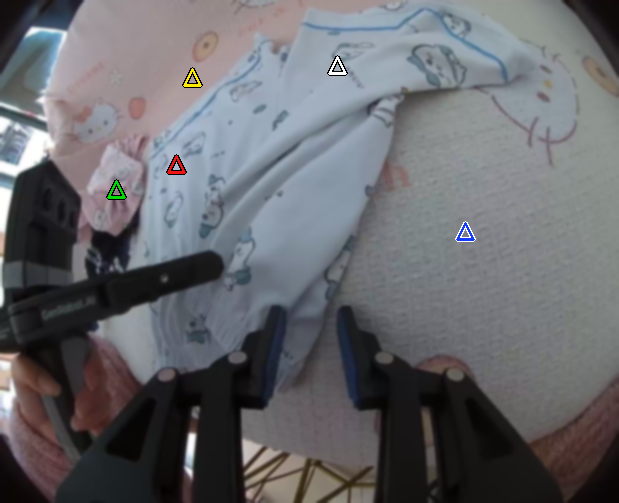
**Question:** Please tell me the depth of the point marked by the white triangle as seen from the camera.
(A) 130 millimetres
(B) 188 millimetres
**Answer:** A

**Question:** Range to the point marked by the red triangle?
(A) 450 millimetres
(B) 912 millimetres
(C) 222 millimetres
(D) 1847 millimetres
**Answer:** C

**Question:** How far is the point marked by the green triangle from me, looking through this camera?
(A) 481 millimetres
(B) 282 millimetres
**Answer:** B

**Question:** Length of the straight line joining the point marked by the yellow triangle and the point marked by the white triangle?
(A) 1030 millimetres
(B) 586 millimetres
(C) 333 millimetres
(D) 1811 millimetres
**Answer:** C

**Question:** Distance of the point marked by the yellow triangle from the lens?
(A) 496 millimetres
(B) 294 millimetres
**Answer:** B

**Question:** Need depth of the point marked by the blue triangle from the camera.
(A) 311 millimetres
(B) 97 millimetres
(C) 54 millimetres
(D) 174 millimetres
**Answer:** B

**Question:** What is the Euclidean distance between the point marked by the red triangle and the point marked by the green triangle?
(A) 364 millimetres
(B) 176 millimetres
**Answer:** B

